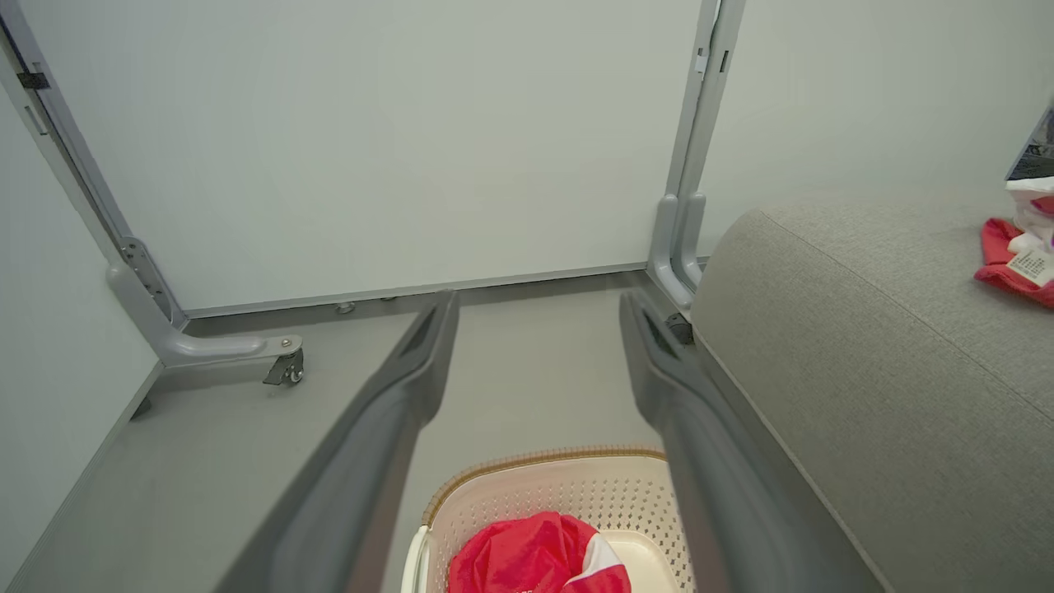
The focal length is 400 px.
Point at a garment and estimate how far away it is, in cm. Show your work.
Location: (536, 554)
Edges: (459, 552), (613, 552)
Size in the image = 613 − 459 = 154 px
True size ≈ 16.2 cm
Depth = focal length × true size / size in the image = 400 × 16.2 / 154 = 42.1 cm
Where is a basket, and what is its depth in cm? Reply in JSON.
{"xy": [602, 484], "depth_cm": 45.9}
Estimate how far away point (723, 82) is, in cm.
71.2
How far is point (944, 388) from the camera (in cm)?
32.1
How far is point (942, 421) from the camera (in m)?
0.32
